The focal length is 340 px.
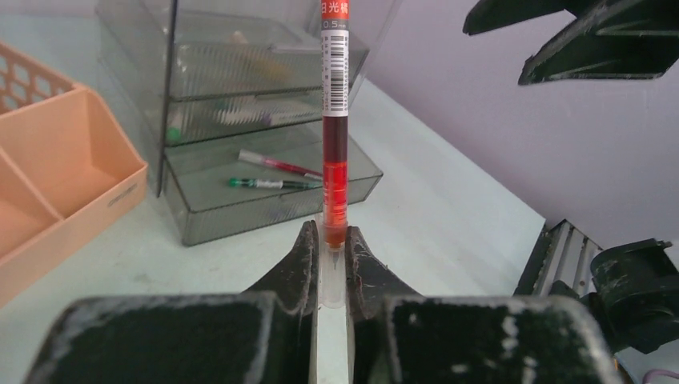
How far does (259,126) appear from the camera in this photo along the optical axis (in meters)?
0.38

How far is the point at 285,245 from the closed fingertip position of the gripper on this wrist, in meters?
0.22

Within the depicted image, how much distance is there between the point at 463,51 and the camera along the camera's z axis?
2.218ft

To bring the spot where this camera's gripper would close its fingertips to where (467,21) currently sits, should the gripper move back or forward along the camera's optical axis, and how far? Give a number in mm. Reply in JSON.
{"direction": "forward", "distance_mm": 50}

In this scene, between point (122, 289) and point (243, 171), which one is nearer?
point (122, 289)

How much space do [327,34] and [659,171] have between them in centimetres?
68.5

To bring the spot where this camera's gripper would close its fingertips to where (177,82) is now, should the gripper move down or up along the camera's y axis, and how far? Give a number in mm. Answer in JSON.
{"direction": "up", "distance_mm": 106}

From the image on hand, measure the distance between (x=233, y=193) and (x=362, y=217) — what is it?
0.529 ft

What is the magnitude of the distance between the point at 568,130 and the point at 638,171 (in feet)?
0.42

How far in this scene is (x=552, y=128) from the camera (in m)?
0.63

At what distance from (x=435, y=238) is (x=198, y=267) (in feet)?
1.00

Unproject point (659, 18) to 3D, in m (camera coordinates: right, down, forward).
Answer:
(0.152, -0.084, 0.164)

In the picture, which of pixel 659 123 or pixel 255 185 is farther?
pixel 659 123

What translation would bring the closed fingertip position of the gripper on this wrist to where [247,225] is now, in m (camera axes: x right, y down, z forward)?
(-0.091, 0.014, 0.192)

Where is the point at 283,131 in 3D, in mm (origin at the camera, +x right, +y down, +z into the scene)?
(-77, -82, 454)

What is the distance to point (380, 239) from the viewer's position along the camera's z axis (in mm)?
426

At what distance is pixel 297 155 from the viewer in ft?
1.55

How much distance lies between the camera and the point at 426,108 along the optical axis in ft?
2.48

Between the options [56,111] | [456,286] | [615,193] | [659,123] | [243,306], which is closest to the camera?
[243,306]

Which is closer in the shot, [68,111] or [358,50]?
[68,111]

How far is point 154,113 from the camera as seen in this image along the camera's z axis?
29.2cm

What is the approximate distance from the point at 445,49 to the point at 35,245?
2.312 ft

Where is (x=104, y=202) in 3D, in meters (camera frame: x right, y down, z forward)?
(-0.192, 0.007, 0.276)

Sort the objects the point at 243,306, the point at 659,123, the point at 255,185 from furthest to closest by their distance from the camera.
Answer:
the point at 659,123
the point at 255,185
the point at 243,306

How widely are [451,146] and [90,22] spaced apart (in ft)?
2.12

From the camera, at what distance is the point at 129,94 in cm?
32.2

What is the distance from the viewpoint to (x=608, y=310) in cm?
34.9
